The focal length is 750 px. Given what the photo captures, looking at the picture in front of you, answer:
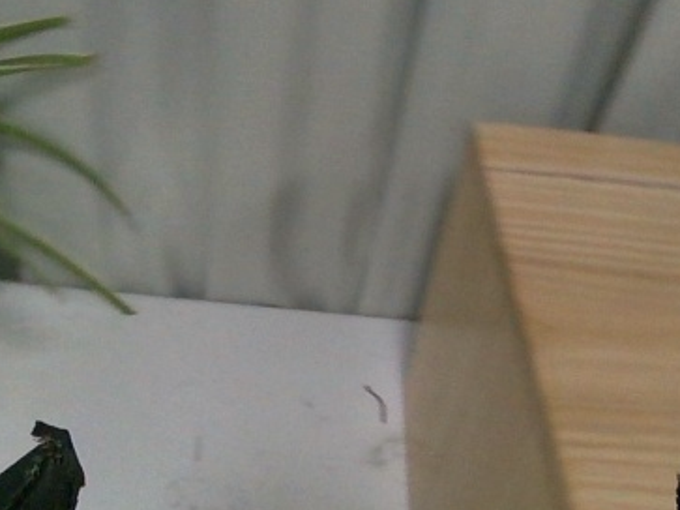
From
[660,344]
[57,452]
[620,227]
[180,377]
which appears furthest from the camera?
[180,377]

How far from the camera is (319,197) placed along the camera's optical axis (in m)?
0.506

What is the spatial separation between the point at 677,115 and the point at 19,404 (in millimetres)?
445

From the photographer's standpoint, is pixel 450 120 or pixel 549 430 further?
pixel 450 120

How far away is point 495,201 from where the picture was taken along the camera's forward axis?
1.138 feet

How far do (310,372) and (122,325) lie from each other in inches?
5.62

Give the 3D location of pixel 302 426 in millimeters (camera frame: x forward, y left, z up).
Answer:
(491, 25, -114)

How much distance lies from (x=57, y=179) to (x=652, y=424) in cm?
40.2

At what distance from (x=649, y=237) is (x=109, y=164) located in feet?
1.096

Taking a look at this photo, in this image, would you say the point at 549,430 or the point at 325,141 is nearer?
the point at 549,430

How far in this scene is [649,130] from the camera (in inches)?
18.06

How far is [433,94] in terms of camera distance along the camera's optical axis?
43.9 cm

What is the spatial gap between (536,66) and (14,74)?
30.8 centimetres

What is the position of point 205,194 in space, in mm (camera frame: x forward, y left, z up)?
(508, 92, 41)

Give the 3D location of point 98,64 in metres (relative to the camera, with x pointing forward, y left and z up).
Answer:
(0.449, 0.146, 0.115)

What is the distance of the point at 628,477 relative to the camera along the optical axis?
0.223 metres

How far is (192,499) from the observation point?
0.435 metres

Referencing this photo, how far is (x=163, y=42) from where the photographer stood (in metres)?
0.441

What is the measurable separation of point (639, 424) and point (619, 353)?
0.111 feet

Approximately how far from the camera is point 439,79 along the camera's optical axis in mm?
432

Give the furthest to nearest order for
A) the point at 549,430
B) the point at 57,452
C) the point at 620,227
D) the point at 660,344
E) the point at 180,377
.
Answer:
the point at 180,377 > the point at 620,227 > the point at 660,344 > the point at 549,430 > the point at 57,452

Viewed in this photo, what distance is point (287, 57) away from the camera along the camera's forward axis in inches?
17.20

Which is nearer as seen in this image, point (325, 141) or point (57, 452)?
point (57, 452)
